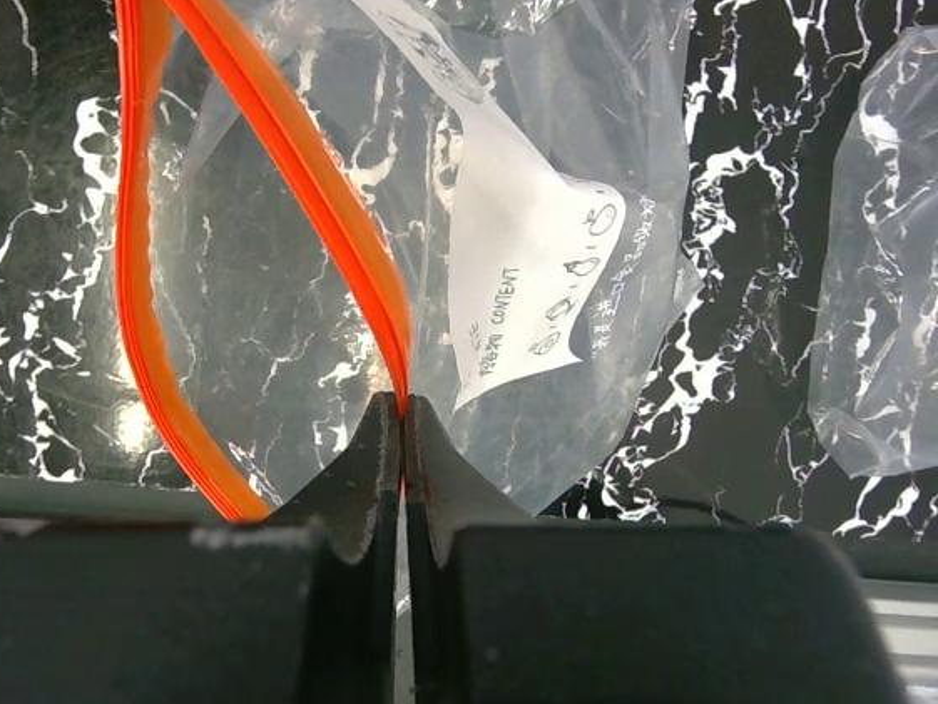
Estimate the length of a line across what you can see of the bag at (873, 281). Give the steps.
True span ≈ 22.7 cm
Edges: (873, 71), (873, 474)
Apparent span = 474 - 71 = 403 px
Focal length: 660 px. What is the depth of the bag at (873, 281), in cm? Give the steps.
Distance = focal length * true span / apparent span = 660 * 22.7 / 403 = 37.2 cm
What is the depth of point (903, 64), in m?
0.320
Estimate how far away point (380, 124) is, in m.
0.302
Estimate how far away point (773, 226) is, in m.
0.341
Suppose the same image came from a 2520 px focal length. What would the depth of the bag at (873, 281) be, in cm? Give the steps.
Distance = focal length * true span / apparent span = 2520 * 22.7 / 403 = 141.9 cm
